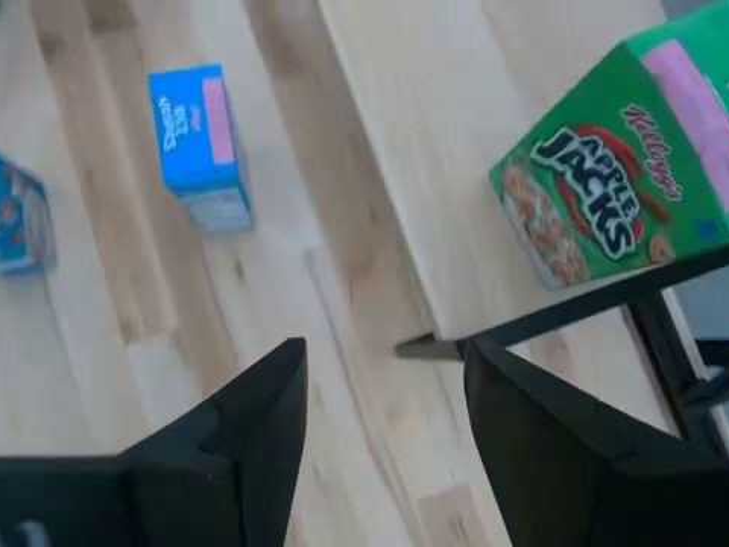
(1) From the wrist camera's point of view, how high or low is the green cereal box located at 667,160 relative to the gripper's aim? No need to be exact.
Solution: up by 4 centimetres
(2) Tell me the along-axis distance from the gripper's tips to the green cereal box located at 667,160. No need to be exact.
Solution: 6 centimetres
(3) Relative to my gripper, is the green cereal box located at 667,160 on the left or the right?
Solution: right
